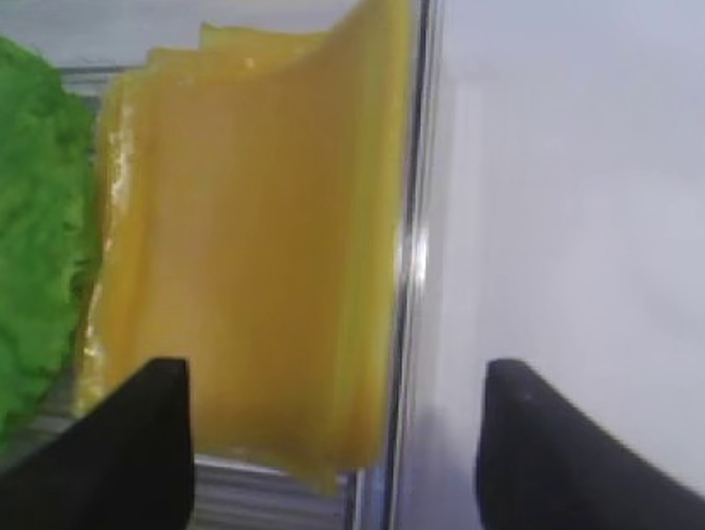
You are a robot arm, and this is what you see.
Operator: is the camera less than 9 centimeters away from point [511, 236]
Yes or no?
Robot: no
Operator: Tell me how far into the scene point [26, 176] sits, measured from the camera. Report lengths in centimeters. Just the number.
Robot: 20.3
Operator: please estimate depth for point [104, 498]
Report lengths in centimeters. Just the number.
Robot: 8.3
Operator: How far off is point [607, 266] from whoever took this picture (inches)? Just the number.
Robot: 7.8
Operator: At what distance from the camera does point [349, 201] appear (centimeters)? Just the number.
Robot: 15.0
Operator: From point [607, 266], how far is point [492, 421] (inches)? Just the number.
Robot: 3.9
